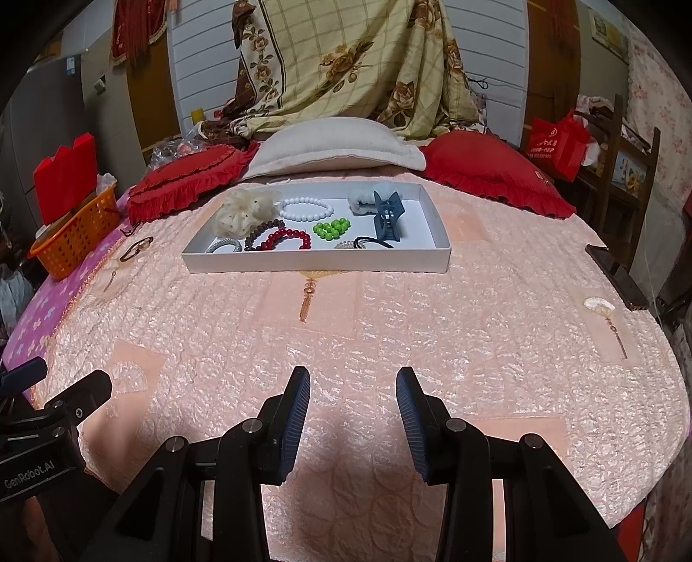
Question: Would you say the point at (353, 170) is behind the point at (525, 255), depth-wise, from the camera's view? Return JSON.
Answer: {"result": true}

Question: From where the camera is, is the point at (226, 303) the more distant one compared to the point at (496, 413)? Return JSON.
Answer: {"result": true}

Question: I want to know how far the point at (496, 413) is from the point at (353, 170). (in m) Return JSON.
Answer: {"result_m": 0.551}

Question: Give me the depth of the point at (351, 156). (in m) Return JSON.
Answer: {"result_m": 0.478}

Question: Depth to the point at (262, 131), please. (in m) Return JSON.
Answer: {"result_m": 0.788}

